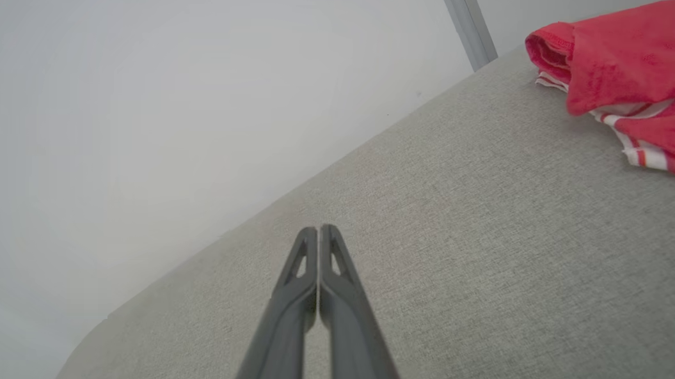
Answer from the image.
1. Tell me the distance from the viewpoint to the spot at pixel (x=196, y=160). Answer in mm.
592 millimeters
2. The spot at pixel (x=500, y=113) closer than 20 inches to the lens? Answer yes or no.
yes
